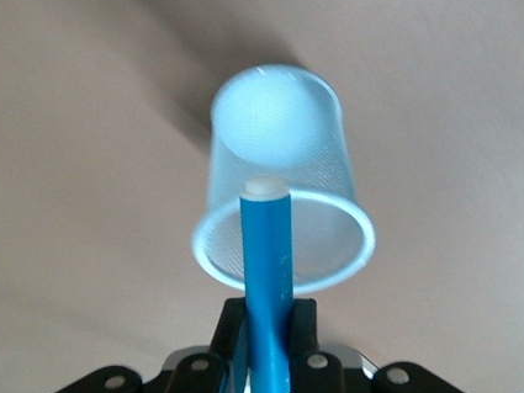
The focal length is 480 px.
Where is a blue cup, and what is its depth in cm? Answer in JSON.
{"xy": [279, 125], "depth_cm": 23.4}
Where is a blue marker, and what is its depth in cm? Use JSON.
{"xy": [268, 309], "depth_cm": 14.3}
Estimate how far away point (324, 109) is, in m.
0.258
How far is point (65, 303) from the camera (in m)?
0.441
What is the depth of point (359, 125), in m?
0.304
